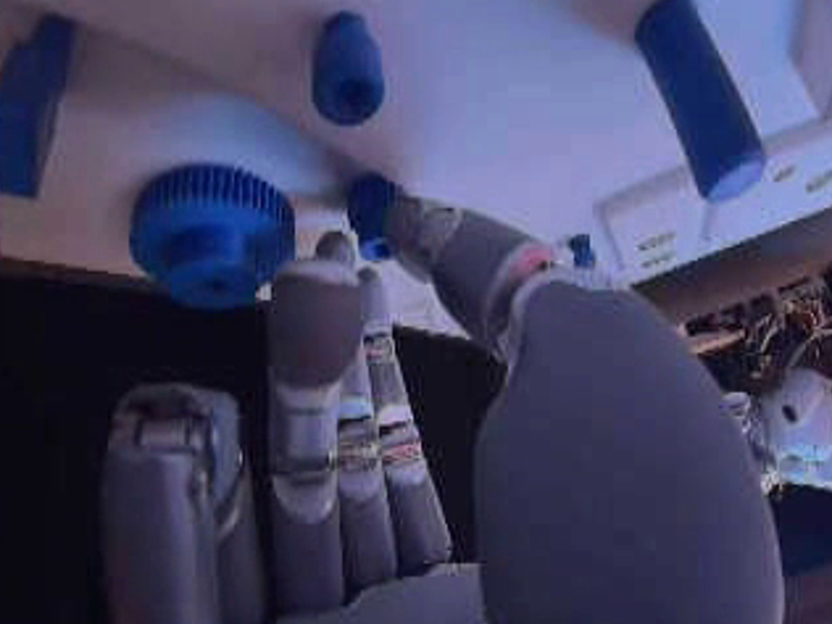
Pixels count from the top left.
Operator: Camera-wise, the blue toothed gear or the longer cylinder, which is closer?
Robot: the longer cylinder
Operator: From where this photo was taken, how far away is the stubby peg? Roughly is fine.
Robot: 2 inches
